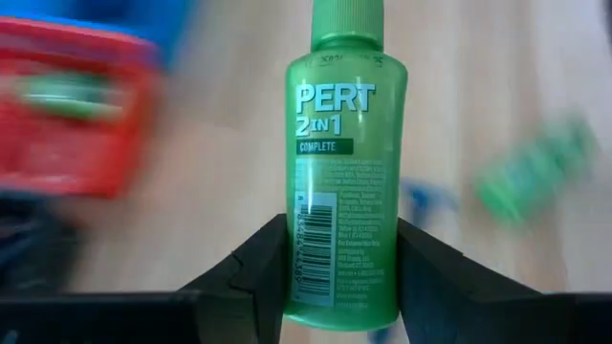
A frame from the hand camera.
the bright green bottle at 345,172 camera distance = 3 inches.
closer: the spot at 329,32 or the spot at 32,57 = The spot at 329,32.
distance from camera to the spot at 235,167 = 9 inches.
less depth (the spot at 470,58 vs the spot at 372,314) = The spot at 372,314.
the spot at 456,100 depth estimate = 10 inches.
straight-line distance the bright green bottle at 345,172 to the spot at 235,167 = 7 inches.
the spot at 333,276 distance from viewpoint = 3 inches.
